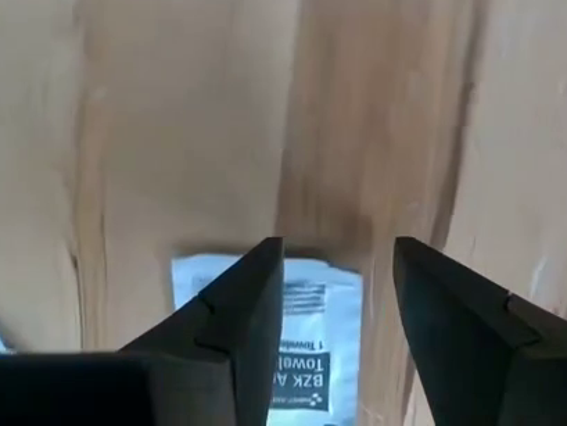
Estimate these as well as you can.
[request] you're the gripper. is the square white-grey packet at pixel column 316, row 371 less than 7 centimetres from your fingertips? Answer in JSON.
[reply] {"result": true}
